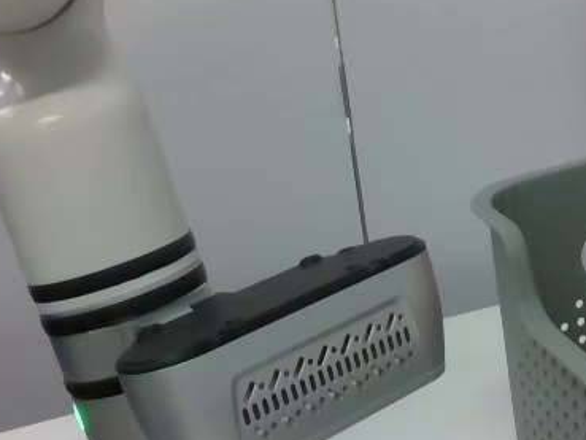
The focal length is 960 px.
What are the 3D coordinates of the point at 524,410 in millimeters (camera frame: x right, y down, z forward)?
(109, 90, 448)

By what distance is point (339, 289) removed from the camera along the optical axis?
306 millimetres

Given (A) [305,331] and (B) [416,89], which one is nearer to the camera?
(A) [305,331]

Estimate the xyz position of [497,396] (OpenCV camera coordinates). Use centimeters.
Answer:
(14.0, 12.0, 64.8)

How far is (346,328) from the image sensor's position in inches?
12.11

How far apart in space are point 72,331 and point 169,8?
489 millimetres

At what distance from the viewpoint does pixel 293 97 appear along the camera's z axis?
790 millimetres

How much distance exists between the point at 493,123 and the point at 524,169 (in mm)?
51

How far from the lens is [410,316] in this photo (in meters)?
0.322

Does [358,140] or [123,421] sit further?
[358,140]

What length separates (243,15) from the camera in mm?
764

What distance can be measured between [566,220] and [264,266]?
0.394m

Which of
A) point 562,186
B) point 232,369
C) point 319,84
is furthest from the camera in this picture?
point 319,84

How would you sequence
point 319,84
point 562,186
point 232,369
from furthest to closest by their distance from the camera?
point 319,84
point 562,186
point 232,369

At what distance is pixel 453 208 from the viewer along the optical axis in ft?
2.738

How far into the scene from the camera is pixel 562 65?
2.615 feet

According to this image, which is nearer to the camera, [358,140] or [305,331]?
[305,331]

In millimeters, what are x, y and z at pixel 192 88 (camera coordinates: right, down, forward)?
(-80, -105, 779)

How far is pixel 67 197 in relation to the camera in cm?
30.4

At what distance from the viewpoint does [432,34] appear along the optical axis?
2.564ft

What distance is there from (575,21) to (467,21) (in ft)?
0.288

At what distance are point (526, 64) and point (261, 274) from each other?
28.3cm

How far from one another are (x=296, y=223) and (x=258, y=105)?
10.7 centimetres
